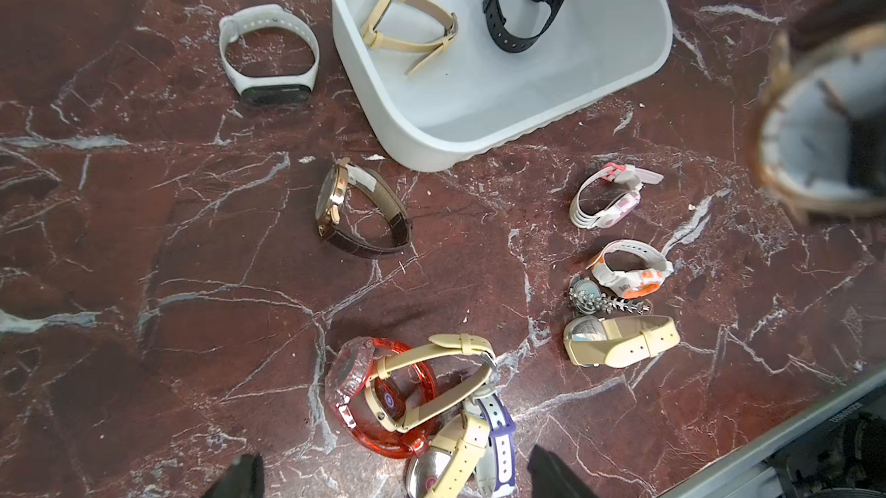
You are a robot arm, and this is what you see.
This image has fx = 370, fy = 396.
(1) How much do the fingers need to go left or right to get in line with the brown-strap watch seen at (347, 175)?
1. left: 3.0 centimetres
2. right: 3.0 centimetres
Solution: 1
(2) am i left of the beige watch seen at (445, 345)
1. No
2. Yes
Solution: 2
(3) up or down, end-effector frame, gripper line to the brown-strap watch seen at (347, 175), how far
1. down: 2.9 centimetres
2. up: 2.9 centimetres
Solution: 2
(4) Teleop check — nudging the hand 30 centimetres forward, would it still be short of the brown-strap watch seen at (347, 175)?
1. No
2. Yes
Solution: 1
